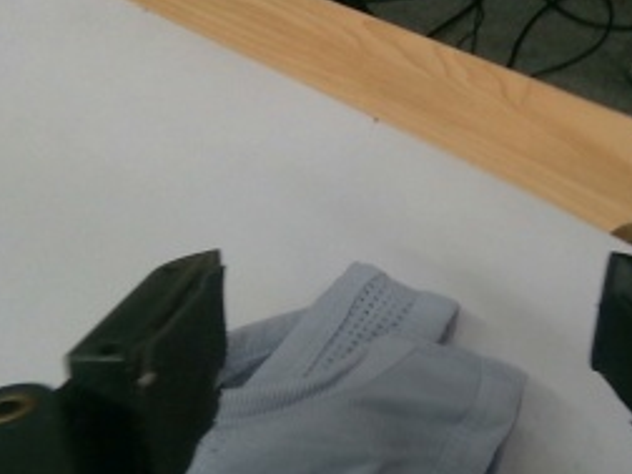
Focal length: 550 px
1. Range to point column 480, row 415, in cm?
about 18.3 centimetres
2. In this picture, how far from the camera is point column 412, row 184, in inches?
about 10.4 inches
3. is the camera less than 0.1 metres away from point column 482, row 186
no
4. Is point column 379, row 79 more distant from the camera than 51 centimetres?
no
